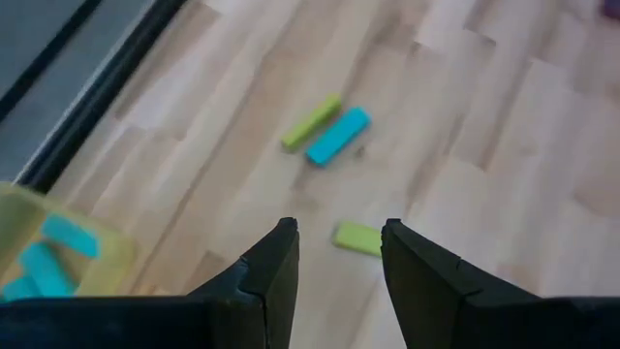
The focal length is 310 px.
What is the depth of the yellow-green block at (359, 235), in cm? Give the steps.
Physical span ≈ 2.6 cm
Edges: (355, 251), (362, 225)
Span in the image = √((362 - 355)² + (251 - 225)²) = 27 px
Depth = focal length · physical span / span in the image = 310 · 2.6 / 27 = 29.9 cm
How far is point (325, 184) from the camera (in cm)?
33.1
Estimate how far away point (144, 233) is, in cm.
32.3
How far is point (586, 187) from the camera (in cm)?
32.4
